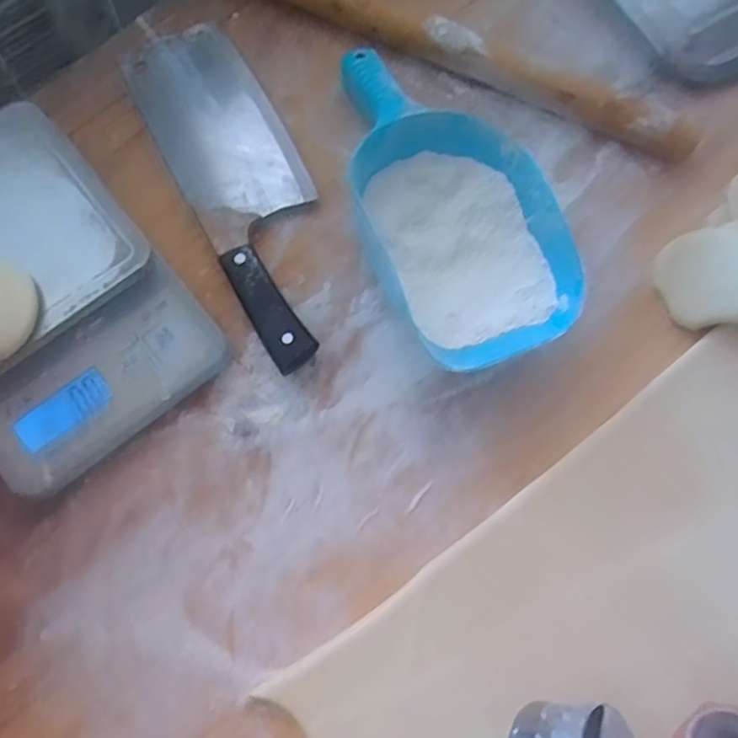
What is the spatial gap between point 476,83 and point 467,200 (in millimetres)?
116

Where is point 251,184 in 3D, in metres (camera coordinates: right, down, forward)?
(-0.085, -0.133, 0.486)

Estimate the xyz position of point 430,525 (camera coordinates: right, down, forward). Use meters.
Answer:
(0.040, 0.101, 0.435)

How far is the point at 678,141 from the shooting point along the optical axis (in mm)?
490

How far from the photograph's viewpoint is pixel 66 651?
40.5 cm

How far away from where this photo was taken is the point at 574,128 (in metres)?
0.510

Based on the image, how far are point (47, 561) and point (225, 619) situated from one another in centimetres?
11.8

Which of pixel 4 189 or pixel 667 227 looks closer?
pixel 4 189

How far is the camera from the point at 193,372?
17.23 inches

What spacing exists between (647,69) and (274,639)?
50.1 centimetres

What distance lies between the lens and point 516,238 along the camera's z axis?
457 mm

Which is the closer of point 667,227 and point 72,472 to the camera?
point 72,472

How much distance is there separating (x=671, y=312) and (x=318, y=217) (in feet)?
0.858

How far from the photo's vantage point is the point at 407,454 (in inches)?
17.33

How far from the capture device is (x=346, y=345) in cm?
46.3

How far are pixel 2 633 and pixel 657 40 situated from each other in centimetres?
61.9

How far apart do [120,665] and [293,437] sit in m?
0.171

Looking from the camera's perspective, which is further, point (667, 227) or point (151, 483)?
point (667, 227)

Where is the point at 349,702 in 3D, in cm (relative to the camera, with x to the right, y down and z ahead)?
(-1.2, 19.7, 39.7)

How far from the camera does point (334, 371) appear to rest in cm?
45.8

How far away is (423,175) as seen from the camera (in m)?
0.484
